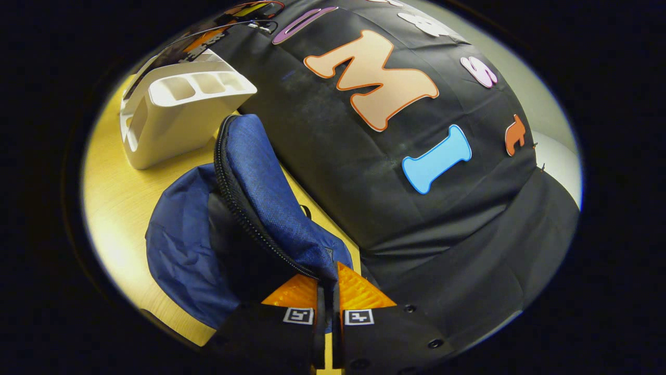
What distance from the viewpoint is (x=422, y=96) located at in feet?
1.30

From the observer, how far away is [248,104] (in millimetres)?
494

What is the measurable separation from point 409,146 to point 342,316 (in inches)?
21.72

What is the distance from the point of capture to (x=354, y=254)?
2.093 ft

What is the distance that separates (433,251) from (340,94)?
88.7cm

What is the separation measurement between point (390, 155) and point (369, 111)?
0.588ft

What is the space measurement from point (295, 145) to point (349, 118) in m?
0.21

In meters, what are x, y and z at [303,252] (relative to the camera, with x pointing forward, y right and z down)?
(0.110, -0.022, 0.049)

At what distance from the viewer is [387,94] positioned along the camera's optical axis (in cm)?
41.6

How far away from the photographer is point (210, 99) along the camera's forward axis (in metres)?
0.16

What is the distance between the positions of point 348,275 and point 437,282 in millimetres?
856

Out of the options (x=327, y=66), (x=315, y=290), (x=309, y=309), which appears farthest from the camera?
(x=327, y=66)

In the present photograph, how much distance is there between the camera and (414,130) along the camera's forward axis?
18.32 inches

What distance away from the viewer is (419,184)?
0.55 metres

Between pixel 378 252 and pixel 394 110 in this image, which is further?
pixel 378 252

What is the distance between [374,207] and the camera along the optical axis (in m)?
0.60

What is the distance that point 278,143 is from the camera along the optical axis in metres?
0.55

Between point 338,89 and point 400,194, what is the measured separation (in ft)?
1.50

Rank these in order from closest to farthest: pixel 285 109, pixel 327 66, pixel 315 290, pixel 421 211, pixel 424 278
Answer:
pixel 315 290, pixel 327 66, pixel 285 109, pixel 421 211, pixel 424 278

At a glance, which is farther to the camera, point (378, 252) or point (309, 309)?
point (378, 252)

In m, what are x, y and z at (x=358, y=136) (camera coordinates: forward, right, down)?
(0.501, 0.077, -0.200)

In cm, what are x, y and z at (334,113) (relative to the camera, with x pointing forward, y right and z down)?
(47.6, 0.0, -28.4)
